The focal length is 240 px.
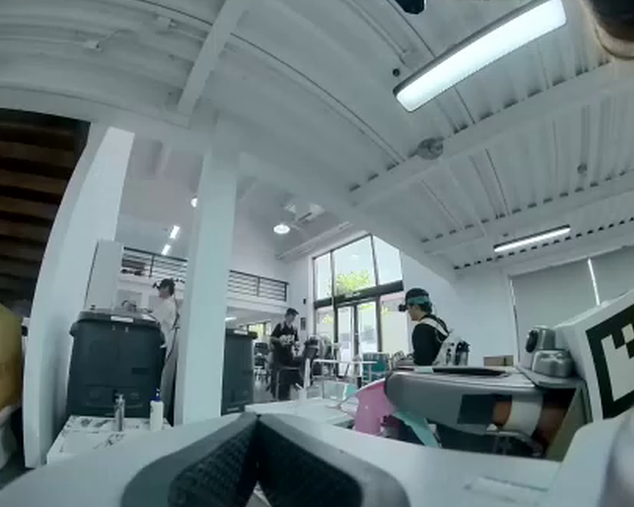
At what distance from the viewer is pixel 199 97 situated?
1456 mm

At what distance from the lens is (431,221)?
331.9 cm

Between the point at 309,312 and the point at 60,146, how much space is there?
20.672 feet

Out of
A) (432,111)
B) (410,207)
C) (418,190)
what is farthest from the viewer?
(410,207)

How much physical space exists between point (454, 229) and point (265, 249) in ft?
16.78

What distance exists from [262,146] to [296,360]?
273.2 centimetres

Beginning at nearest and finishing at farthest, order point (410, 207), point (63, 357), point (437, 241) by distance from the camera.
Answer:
1. point (63, 357)
2. point (410, 207)
3. point (437, 241)

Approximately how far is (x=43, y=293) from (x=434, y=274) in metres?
6.35

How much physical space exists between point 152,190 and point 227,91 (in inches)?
210.10

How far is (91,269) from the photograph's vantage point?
158.2cm

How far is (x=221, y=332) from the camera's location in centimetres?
113.2

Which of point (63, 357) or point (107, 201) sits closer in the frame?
point (63, 357)

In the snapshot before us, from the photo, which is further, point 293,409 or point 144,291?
point 144,291

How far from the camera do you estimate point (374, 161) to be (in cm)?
228.3

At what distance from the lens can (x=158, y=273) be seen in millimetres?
5069

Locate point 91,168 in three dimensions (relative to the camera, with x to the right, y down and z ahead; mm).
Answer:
(-1357, -634, 1066)

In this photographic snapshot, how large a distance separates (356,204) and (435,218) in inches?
52.81

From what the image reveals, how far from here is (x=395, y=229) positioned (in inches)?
126.78

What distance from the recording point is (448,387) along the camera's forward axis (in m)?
0.13

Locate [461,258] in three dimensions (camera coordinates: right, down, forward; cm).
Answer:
(286.8, 2.2, 464.9)

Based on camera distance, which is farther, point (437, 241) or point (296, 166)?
point (437, 241)

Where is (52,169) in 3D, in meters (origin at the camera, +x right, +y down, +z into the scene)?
(-2.070, -0.856, 1.188)

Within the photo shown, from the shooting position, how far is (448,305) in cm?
512.4
